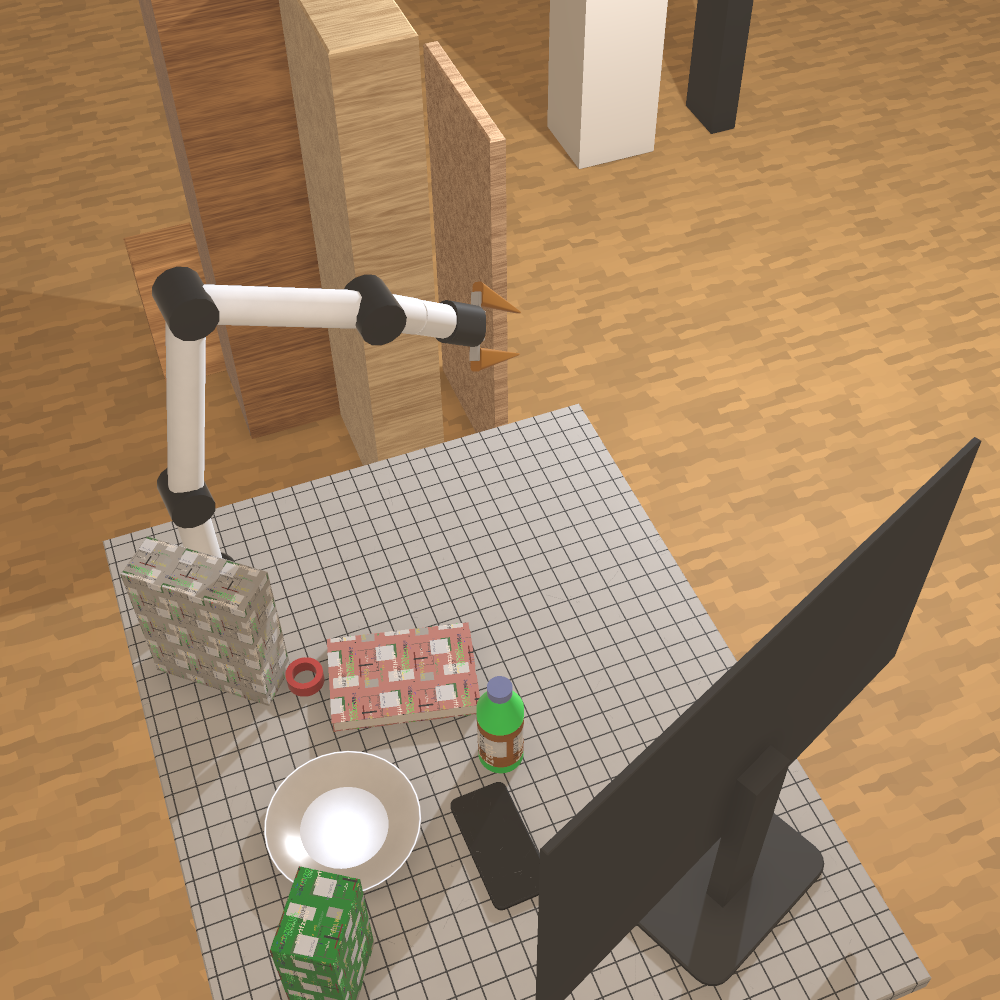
### Determine whether the monitor at (734, 775) or the plate at (343, 818) is closer to the camera.
The monitor

### Determine whether the spot at pixel (335, 444) or the box at (208, 619) is closer to the camera.
The box at (208, 619)

### Determine whether the spot at pixel (697, 909) or the spot at pixel (327, 263) is closer to the camera.
The spot at pixel (697, 909)

### Determine whether the spot at pixel (365, 262) or the spot at pixel (452, 715) is closer to the camera.
The spot at pixel (452, 715)

